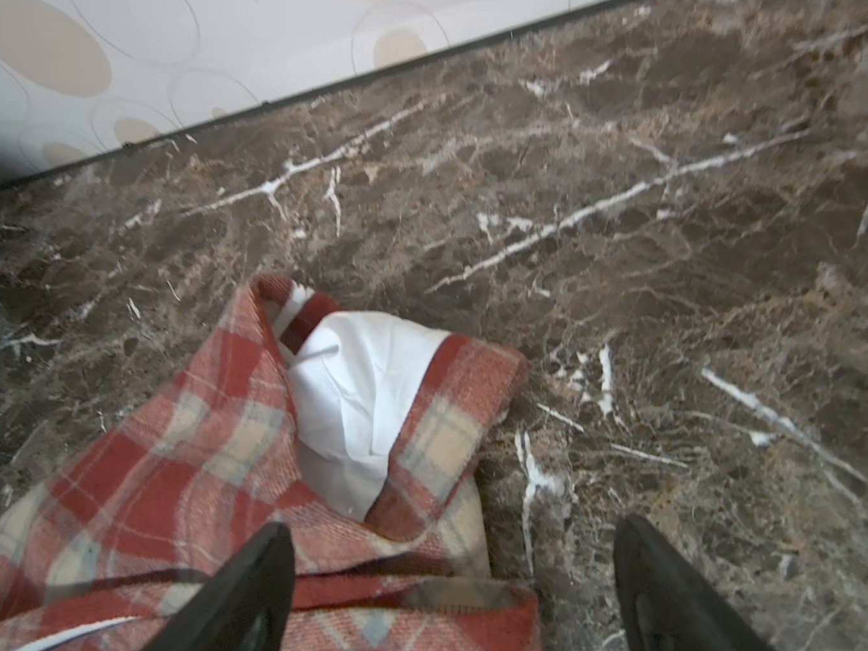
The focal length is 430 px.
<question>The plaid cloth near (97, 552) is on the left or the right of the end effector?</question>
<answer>Confirmed: left.</answer>
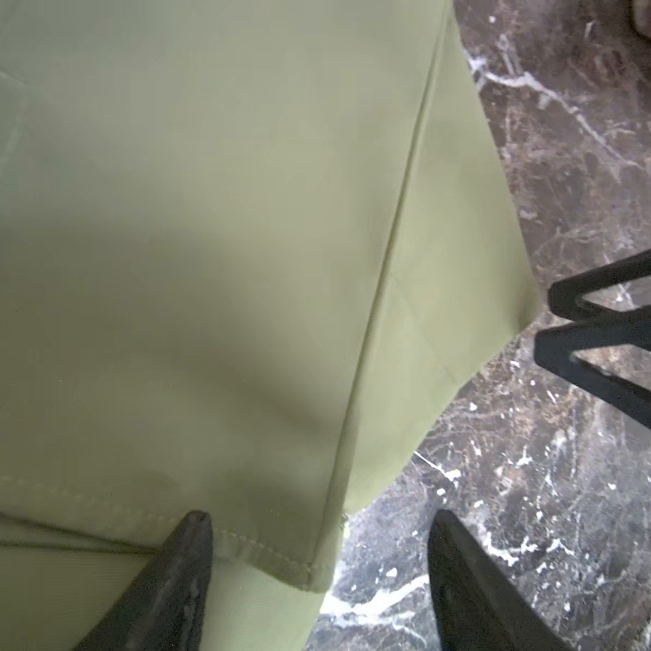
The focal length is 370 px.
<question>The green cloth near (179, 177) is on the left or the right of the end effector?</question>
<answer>Confirmed: left.</answer>
